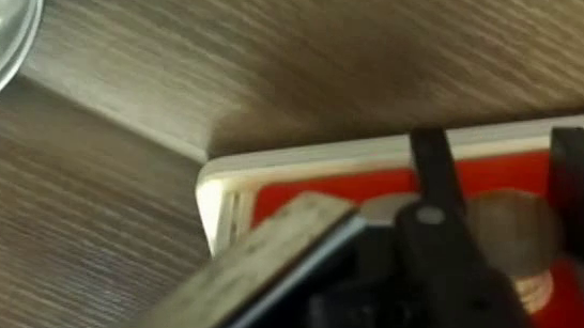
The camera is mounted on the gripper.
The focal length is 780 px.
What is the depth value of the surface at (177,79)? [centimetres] About 21.6 centimetres.
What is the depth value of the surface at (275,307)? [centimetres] About 11.0 centimetres from the camera.
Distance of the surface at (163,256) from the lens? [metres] It's 0.251 metres away.
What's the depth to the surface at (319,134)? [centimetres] Around 22.3 centimetres.
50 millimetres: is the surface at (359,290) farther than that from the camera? yes
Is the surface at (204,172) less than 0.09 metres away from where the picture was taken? no
